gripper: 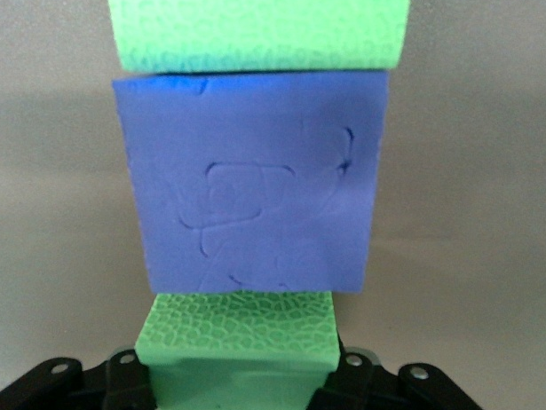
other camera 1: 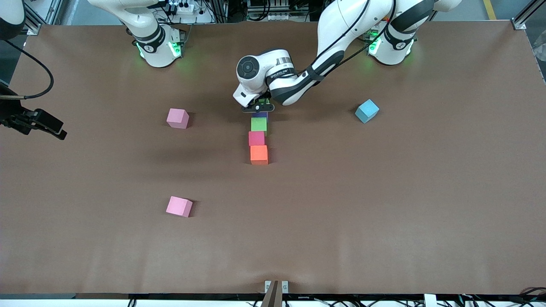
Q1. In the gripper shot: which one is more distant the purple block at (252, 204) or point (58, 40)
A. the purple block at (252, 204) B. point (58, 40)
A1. B. point (58, 40)

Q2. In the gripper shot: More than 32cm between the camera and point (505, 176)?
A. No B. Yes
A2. A. No

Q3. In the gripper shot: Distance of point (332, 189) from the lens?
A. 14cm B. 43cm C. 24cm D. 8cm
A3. D. 8cm

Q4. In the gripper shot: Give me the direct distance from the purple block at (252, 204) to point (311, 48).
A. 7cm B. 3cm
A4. B. 3cm

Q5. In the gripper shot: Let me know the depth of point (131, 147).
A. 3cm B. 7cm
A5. B. 7cm

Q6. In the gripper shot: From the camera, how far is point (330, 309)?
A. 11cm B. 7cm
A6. A. 11cm

